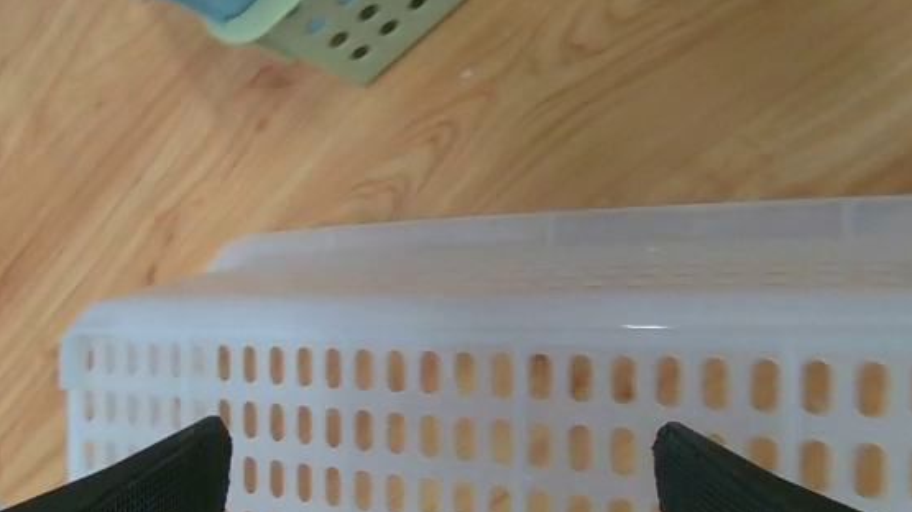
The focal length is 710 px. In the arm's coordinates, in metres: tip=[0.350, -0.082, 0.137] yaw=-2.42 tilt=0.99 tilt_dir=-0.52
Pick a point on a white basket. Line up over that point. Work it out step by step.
White basket: pixel (442, 366)
Spot straight below the gripper: (478, 427)
Offset right in the image ~ -0.009 m
Offset up in the image ~ 0.015 m
Image right, in the arm's axes = (cos(yaw), sin(yaw)) = (cos(-2.42), sin(-2.42)) = (-0.751, -0.661)
Image up, in the arm's axes = (-sin(yaw), cos(yaw)) = (0.661, -0.751)
Move = offset right * image right + offset up * image up = -0.009 * (-0.751, -0.661) + 0.015 * (0.661, -0.751) = (0.017, -0.005) m
New position = tip + move = (0.350, -0.082) + (0.017, -0.005) = (0.367, -0.087) m
Length of the move = sqrt(0.017**2 + (-0.005)**2) = 0.018 m
Lined up to begin with (within 0.02 m)? 0.018 < 0.02, so yes
